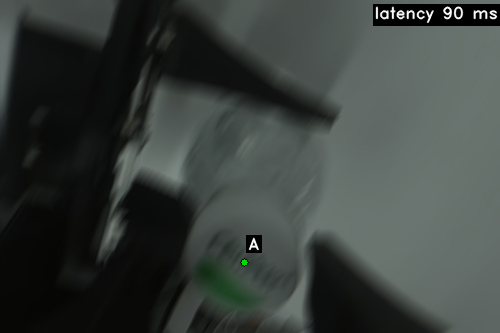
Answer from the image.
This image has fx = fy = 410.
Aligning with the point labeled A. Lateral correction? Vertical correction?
right by 3 mm; up by 14 mm
